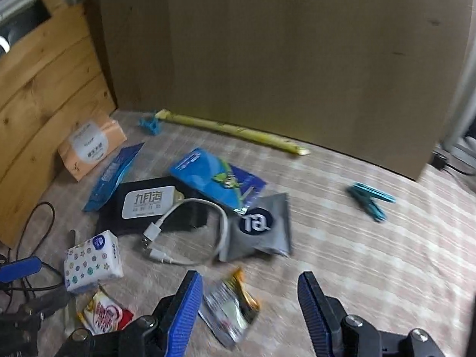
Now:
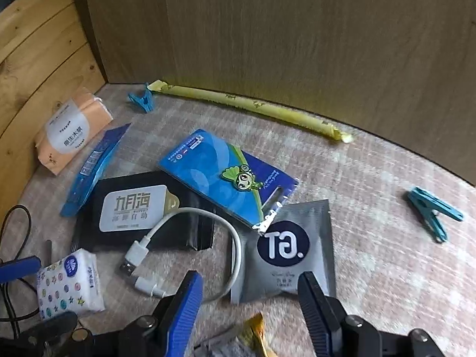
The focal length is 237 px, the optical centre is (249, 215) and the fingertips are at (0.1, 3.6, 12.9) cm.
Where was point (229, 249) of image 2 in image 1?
[219, 227]
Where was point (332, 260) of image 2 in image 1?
[290, 232]
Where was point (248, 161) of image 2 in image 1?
[232, 169]
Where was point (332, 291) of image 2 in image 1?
[292, 253]
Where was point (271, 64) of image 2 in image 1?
[249, 100]
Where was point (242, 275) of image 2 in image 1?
[227, 242]
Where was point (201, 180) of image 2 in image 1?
[199, 182]
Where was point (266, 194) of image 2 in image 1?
[244, 190]
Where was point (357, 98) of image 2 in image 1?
[311, 122]
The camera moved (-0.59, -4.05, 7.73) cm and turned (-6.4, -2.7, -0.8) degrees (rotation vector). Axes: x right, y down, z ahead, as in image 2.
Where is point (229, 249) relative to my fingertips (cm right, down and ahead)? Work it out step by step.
Match in image 1: (219, 227)
Lens distortion: small
With the camera's turn undone = (219, 227) rotated by (6.4, 2.7, 0.8) degrees = (230, 200)
Disparity in y = 200 − 249 = -49 px
Pixels from centre = 200 − 215 = -15 px
Depth = (focal length × move down − pixels from centre × move ahead) / disparity = (237 × (-4.05) − (-15) × 7.73) / (-49) = (-959.85 − (-115.95)) / (-49) = -843.9 / (-49) = 17.2 cm
Right of the camera = (x − centre x) × depth / focal length = (229 − 249) × 17.2 / 237 = -1.5 cm
Down from the camera = (y − centre y) × depth / focal length = (249 − 215) × 17.2 / 237 = 2.5 cm
Offset = (right, down, depth) − fingertips = (-1.5, 2.5, 17.2) − (0.1, 3.6, 12.9) = (-1.6, -1.1, 4.3) cm
Between the fingers? no
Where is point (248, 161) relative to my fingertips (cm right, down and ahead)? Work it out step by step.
Match in image 1: (232, 169)
Lens distortion: small
With the camera's turn undone = (232, 169) rotated by (6.4, 2.7, 0.8) degrees = (244, 141)
Disparity in y = 141 − 161 = -20 px
Pixels from centre = 141 − 215 = -74 px
Depth = (focal length × move down − pixels from centre × move ahead) / disparity = (237 × (-4.05) − (-74) × 7.73) / (-20) = (-959.85 − (-572.02)) / (-20) = -387.83 / (-20) = 19.4 cm
Right of the camera = (x − centre x) × depth / focal length = (248 − 249) × 19.4 / 237 = -0.1 cm
Down from the camera = (y − centre y) × depth / focal length = (161 − 215) × 19.4 / 237 = -4.4 cm
Offset = (right, down, depth) − fingertips = (-0.1, -4.4, 19.4) − (0.1, 3.6, 12.9) = (-0.2, -8.0, 6.5) cm
Between the fingers? no
